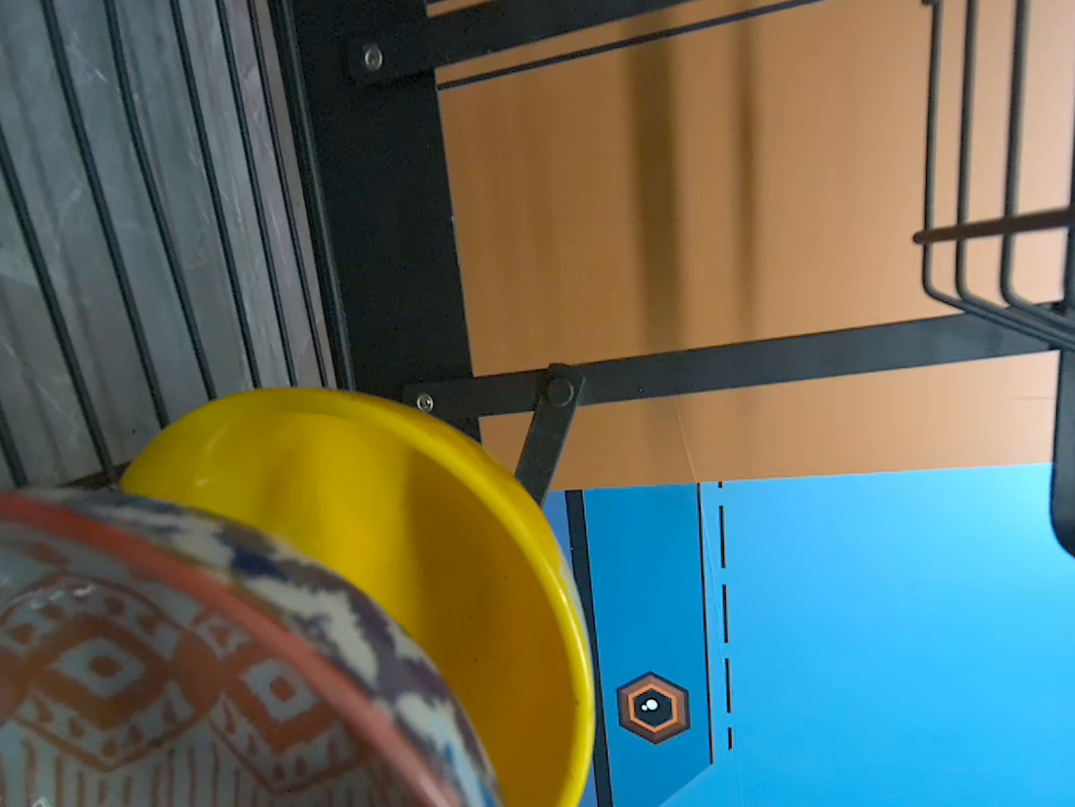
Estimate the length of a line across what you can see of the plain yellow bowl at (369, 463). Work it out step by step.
Actual size ≈ 9.0 cm
Opposite edges: (229, 397), (592, 740)
Apparent size = √((592 - 229)² + (740 - 397)²) = 499 px
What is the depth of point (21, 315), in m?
0.139
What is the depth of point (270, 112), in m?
0.212
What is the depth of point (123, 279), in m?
0.161
